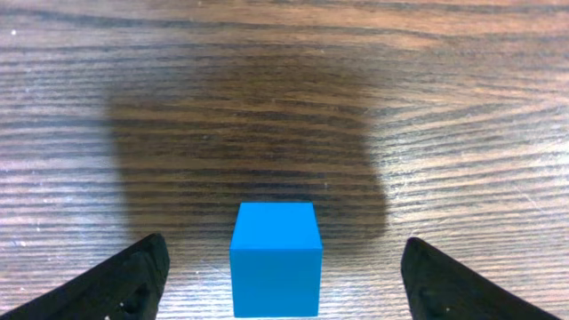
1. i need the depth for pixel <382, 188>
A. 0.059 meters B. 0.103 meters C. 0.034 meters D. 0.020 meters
B
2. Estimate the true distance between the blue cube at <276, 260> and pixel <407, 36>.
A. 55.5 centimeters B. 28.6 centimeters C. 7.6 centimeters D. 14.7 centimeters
C
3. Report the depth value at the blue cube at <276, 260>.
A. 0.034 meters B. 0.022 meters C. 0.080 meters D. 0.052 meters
C
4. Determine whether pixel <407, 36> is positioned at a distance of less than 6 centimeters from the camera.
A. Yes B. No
B
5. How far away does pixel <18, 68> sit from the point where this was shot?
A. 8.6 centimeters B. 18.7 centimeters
A
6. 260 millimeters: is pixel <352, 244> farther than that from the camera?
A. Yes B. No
B
